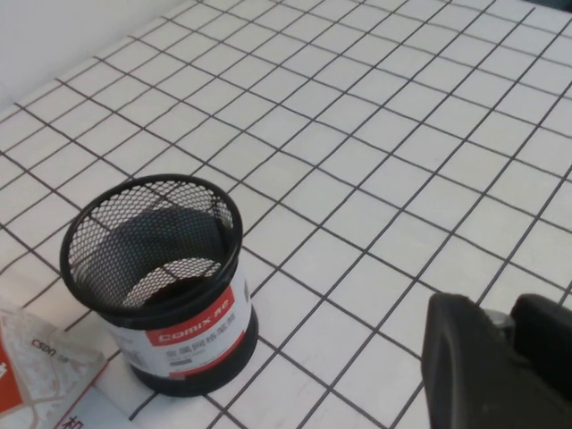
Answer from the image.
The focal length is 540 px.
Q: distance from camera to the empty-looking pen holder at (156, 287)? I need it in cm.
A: 32.4 cm
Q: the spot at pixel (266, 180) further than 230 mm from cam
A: yes
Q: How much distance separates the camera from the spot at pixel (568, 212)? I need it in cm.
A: 38.5 cm
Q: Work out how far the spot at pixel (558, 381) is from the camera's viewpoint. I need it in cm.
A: 8.7 cm
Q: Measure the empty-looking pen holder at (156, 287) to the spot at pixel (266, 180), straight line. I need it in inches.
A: 5.5 in
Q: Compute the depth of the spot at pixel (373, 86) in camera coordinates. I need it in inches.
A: 19.6 in
